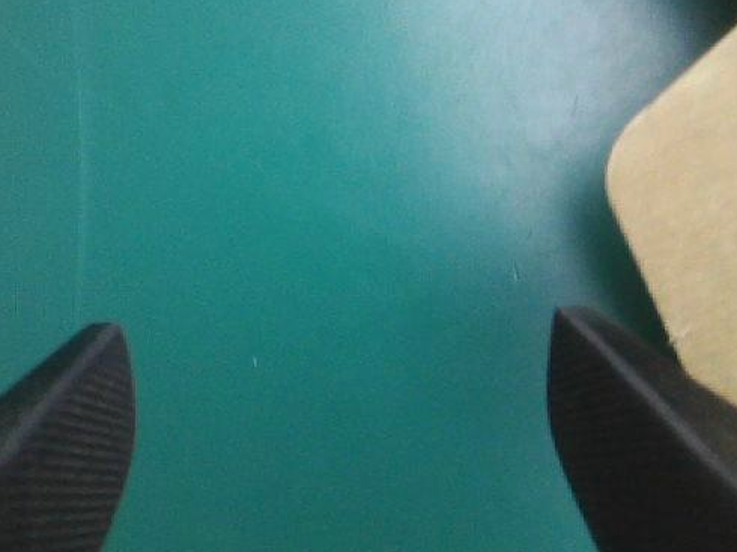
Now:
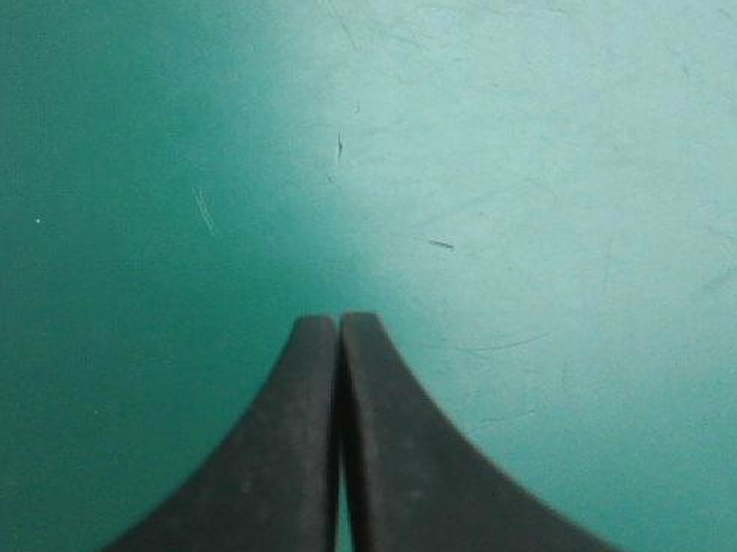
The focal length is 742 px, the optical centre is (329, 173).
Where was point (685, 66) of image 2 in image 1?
out of view
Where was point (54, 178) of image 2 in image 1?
[269, 328]
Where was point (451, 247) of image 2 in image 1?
hidden
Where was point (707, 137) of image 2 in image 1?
out of view
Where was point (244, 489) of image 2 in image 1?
on the gripper
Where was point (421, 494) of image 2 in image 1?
on the gripper
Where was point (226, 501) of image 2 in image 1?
on the gripper
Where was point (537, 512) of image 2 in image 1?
on the gripper
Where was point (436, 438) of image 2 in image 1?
on the gripper
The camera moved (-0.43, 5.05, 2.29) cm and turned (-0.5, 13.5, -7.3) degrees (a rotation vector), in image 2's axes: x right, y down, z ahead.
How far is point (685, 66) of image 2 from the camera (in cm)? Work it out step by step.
Same point in image 1: out of view, so can't triangulate
Depth ≈ 27.3 cm
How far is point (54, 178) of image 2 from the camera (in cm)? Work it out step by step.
Same point in image 1: (269, 328)
Lens distortion: small
Corrected for the turn = (269, 328) rotated by (0.5, -13.5, 7.3) degrees = (67, 308)
Parallax in y = 308 − 178 = 130 px
Pixels from centre = 308 − 173 = 135 px
Depth = (focal length × move down − pixels from centre × move ahead) ÷ parallax = (742 × 5.05 − 135 × 2.29) ÷ 130 = (3747.1 − 309.15) ÷ 130 = 3437.95 ÷ 130 = 26.4 cm
